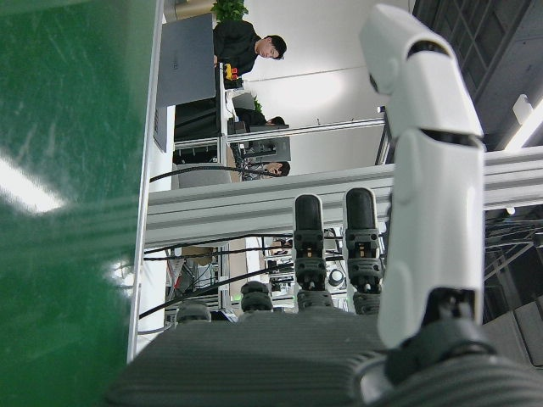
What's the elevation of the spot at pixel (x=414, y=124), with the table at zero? roughly 13.5 centimetres
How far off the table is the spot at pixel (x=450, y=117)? roughly 14.3 centimetres
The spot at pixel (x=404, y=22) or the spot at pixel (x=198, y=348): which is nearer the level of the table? the spot at pixel (x=198, y=348)
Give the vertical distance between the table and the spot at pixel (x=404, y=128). roughly 13.3 centimetres
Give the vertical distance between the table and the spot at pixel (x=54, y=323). roughly 0.0 centimetres
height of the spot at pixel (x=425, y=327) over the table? roughly 12.9 centimetres
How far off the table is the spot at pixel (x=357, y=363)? roughly 11.5 centimetres
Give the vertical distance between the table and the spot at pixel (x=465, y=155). roughly 14.4 centimetres
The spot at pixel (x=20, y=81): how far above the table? roughly 0.0 centimetres
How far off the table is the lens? roughly 9.7 centimetres
